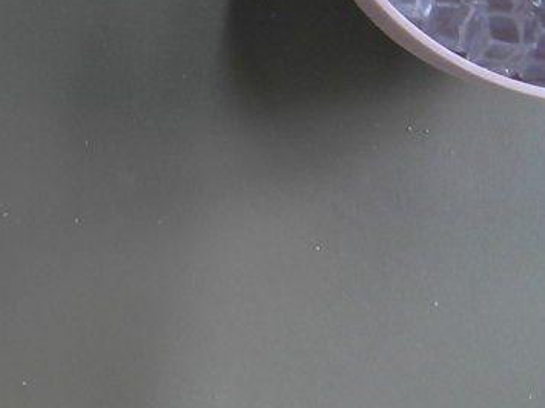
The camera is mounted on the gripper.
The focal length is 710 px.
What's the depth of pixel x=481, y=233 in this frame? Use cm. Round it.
Somewhere near 34 cm.
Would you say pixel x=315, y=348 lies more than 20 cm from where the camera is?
yes
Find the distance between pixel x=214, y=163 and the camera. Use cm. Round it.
Approximately 33 cm.
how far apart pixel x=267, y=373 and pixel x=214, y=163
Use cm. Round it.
Around 10 cm.
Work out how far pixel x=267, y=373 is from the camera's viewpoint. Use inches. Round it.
13 in or so.
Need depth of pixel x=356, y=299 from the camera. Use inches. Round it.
Roughly 13 in from the viewpoint.
